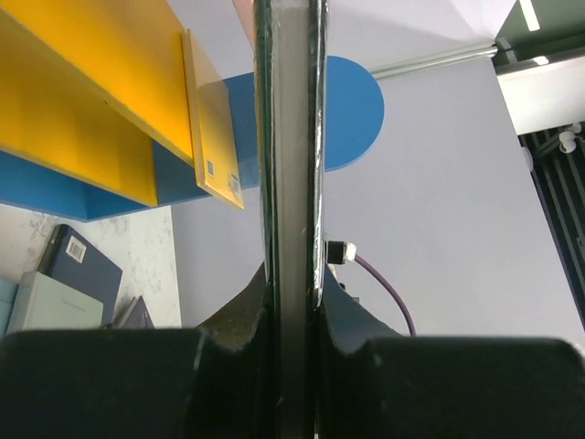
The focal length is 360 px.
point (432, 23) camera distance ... 89 centimeters
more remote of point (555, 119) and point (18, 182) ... point (555, 119)
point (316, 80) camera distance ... 8 centimeters
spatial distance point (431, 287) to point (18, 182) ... 83 centimeters
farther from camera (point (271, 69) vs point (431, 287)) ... point (431, 287)
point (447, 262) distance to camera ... 87 centimeters
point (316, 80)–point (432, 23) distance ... 100 centimeters
